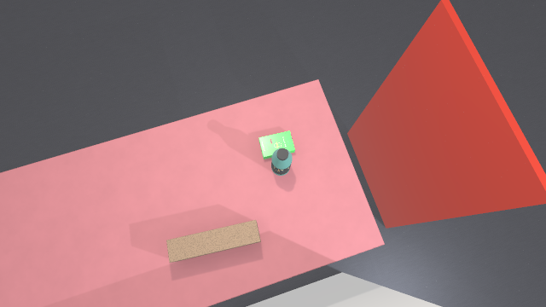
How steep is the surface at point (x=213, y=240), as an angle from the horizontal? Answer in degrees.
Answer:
0
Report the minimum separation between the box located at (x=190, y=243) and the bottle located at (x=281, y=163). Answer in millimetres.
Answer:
148
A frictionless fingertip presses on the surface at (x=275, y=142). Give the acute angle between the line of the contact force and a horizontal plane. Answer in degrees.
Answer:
90
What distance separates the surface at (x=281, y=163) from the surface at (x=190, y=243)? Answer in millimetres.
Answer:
312
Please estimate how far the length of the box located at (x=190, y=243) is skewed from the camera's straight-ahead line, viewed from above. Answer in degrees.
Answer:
74
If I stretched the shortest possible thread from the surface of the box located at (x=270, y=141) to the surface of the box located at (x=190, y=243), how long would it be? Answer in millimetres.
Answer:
184
